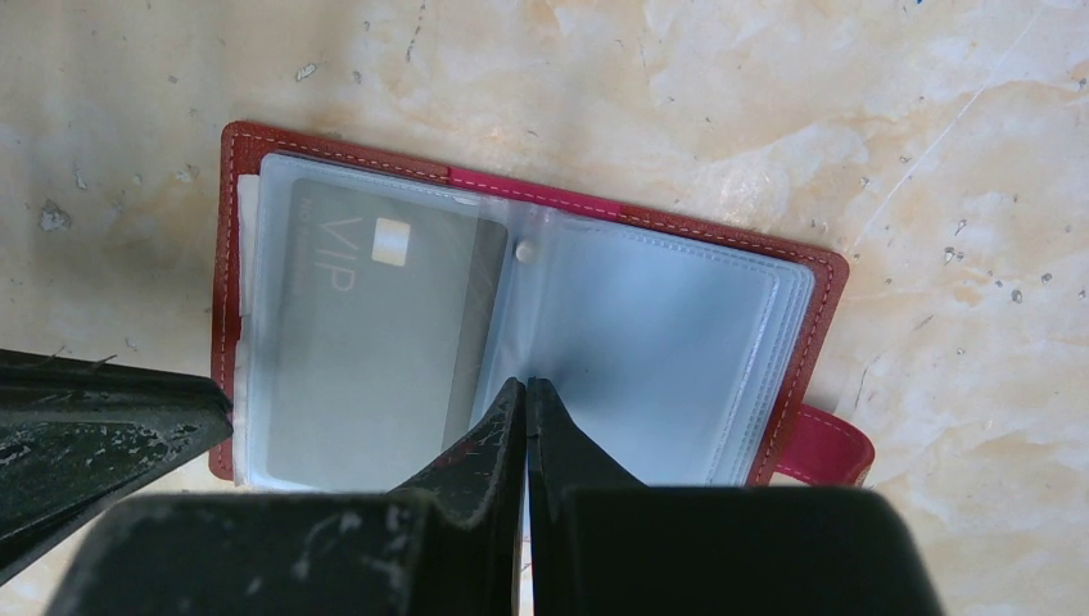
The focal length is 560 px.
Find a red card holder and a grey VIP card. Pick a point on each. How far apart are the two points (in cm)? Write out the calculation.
Red card holder: pixel (822, 449), depth ≈ 14.9 cm
Grey VIP card: pixel (394, 262), depth ≈ 14.4 cm
Difference in the image plane ≈ 12.4 cm
Depth difference = 14.9 − 14.4 = 0.5 cm
Total distance = √(difference in the image plane² + depth difference²) = √(12.4² + 0.5²) = 12.4 cm
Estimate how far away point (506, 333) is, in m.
0.147
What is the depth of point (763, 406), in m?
0.148
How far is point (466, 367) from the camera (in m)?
0.150
